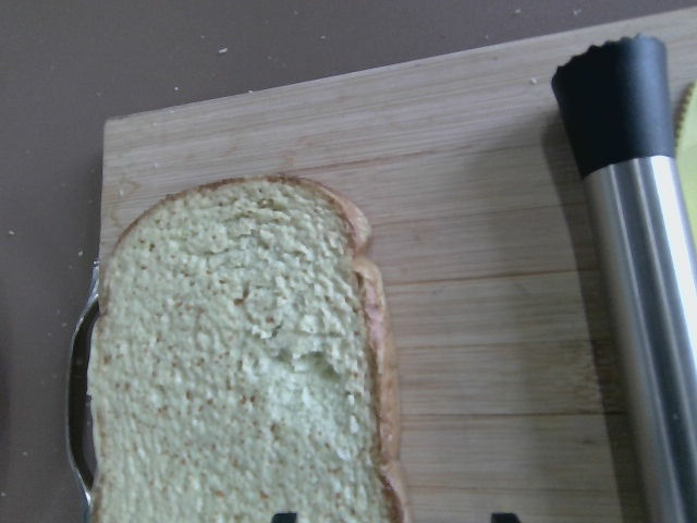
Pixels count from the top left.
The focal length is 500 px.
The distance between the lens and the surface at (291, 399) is 17 cm.
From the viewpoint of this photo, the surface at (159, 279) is 19 cm away.
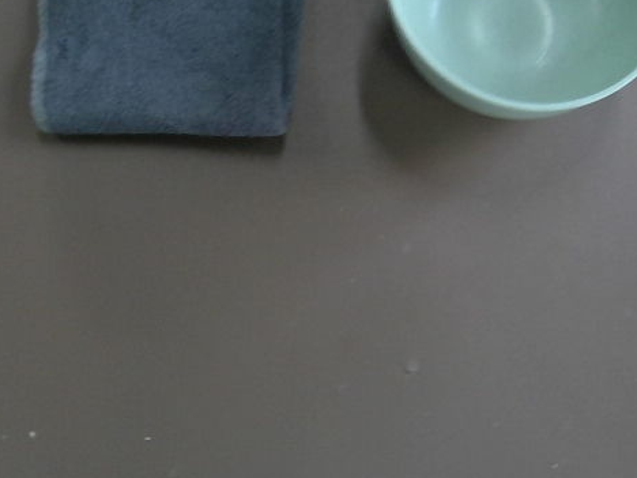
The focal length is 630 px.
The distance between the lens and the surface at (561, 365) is 30 cm.
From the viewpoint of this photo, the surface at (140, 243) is 32 cm away.
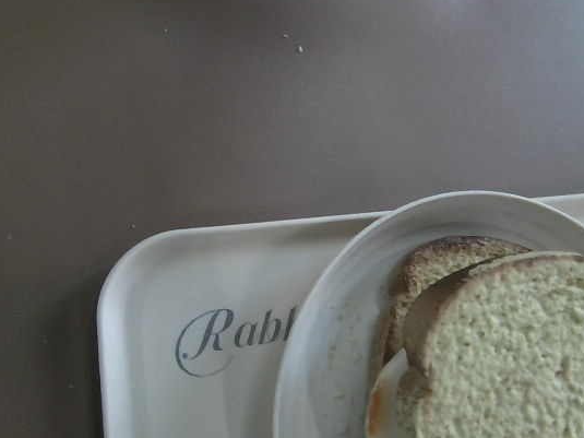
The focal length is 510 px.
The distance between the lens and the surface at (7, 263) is 22 cm.
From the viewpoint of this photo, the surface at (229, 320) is 23 cm away.
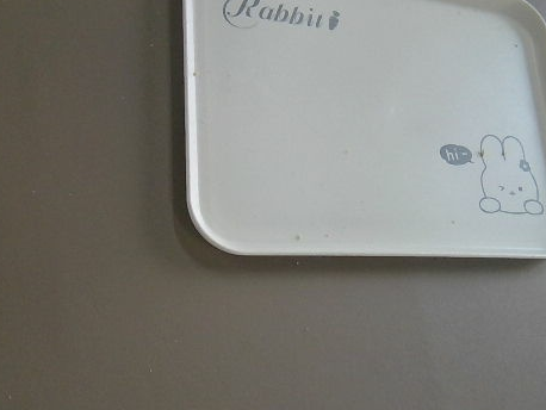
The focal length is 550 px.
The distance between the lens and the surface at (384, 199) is 38 cm.
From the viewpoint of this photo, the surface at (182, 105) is 35 cm away.
